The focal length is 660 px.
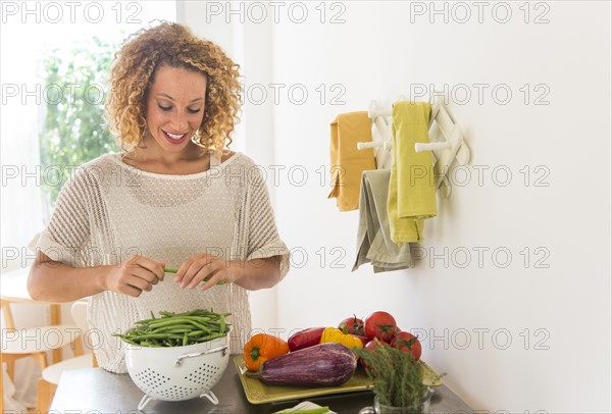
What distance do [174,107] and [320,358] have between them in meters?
0.66

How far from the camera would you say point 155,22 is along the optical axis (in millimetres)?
3418

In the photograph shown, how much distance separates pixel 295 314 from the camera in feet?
9.16

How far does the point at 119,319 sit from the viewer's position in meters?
1.59

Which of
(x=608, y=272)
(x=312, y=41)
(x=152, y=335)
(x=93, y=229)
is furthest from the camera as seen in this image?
(x=312, y=41)

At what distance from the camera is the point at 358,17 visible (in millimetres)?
1927

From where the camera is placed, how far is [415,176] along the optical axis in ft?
4.61

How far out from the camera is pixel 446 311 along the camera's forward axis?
1.47 metres

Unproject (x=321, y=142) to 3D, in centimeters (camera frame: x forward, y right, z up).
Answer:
(232, 6, 23)

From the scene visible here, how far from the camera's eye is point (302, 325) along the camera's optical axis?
2688 mm

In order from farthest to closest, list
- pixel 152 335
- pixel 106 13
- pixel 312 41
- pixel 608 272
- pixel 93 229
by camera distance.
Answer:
pixel 106 13 > pixel 312 41 > pixel 93 229 > pixel 152 335 > pixel 608 272

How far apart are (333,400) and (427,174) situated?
20.0 inches

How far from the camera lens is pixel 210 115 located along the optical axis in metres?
1.66

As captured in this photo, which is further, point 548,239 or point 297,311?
point 297,311

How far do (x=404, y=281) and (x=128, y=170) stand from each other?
74 centimetres

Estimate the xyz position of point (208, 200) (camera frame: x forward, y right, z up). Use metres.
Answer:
(1.62, -0.24, 0.02)

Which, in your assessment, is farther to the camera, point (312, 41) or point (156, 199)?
point (312, 41)

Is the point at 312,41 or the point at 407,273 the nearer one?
the point at 407,273

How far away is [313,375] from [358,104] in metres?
0.93

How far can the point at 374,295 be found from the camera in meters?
1.90

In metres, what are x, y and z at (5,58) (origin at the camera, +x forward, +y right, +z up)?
(3.60, -1.63, 0.81)

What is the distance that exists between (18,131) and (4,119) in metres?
0.09

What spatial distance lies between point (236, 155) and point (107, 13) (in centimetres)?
241
